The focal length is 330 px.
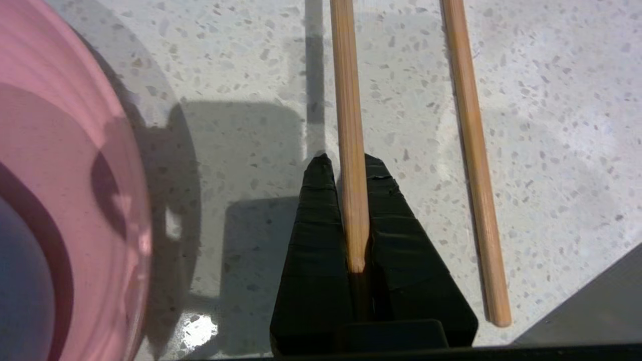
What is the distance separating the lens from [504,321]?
0.13m

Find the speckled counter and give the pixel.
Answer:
(250, 75)

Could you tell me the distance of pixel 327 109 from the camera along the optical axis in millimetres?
132

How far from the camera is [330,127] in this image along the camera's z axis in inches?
5.19
